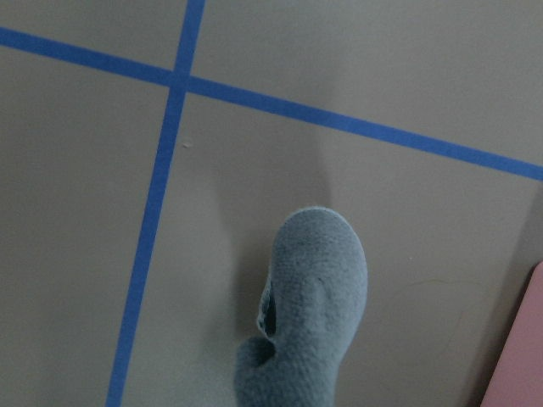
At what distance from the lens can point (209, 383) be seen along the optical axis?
0.278 metres

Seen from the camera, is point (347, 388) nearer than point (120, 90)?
No

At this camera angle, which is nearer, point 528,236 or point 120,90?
point 120,90

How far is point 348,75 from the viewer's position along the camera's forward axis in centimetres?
25.1

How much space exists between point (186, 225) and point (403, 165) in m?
0.151

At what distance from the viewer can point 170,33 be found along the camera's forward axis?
234 mm

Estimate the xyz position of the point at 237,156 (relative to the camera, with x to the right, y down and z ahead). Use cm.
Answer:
(-2.2, -2.9, 25.1)

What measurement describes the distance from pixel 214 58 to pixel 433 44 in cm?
14.2

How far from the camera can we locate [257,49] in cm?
24.1

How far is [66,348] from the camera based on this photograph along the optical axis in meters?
0.260

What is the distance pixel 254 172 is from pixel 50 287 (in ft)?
0.494

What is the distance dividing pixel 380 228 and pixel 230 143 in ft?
0.388

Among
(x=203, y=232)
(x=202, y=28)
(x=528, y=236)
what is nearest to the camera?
(x=202, y=28)

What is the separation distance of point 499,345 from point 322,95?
23.3 cm

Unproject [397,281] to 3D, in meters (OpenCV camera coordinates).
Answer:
(0.090, 0.057, 0.282)

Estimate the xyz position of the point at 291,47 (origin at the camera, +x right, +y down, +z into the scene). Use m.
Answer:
(0.012, -0.096, 0.244)

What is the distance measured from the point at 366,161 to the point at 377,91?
0.149ft

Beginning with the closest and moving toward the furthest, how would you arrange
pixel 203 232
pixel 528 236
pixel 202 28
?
pixel 202 28
pixel 203 232
pixel 528 236

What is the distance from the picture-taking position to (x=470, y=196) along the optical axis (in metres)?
0.277

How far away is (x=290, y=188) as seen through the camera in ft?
0.851

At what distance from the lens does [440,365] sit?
0.298m

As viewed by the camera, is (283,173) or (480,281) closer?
(283,173)

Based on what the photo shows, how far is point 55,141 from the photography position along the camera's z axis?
0.237 meters
